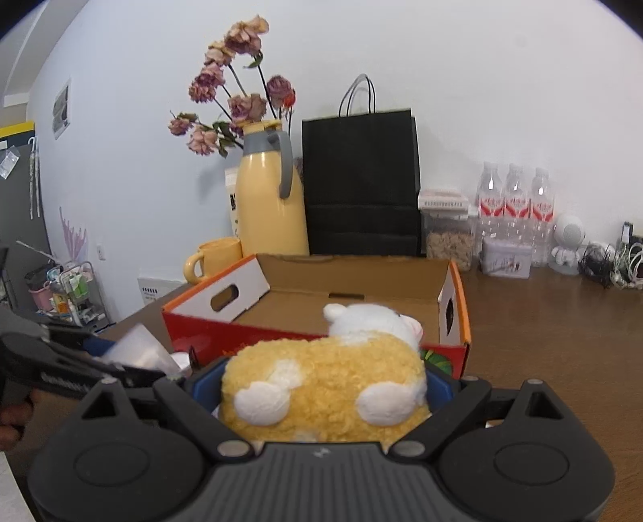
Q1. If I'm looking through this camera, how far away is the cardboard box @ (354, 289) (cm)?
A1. I'd say 47.6 cm.

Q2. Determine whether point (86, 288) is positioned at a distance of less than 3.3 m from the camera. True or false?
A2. true

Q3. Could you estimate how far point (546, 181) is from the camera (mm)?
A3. Approximately 508 mm.

